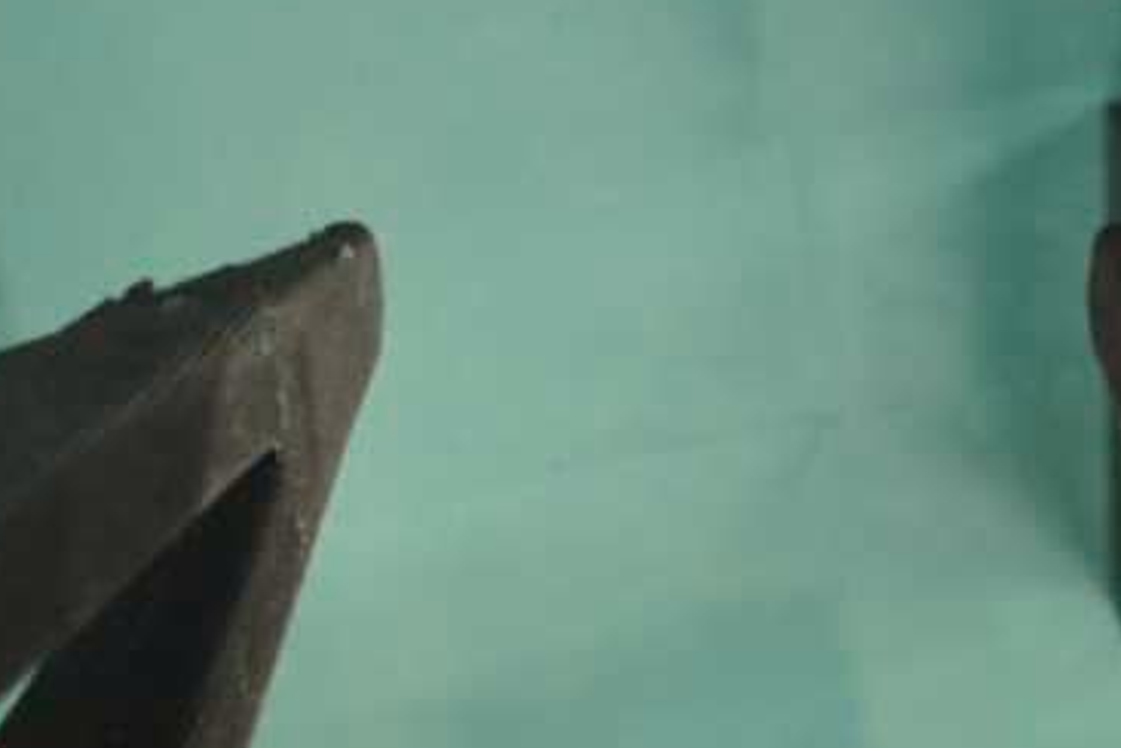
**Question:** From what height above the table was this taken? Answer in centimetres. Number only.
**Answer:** 38.2

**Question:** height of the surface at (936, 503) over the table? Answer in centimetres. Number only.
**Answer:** 0.0

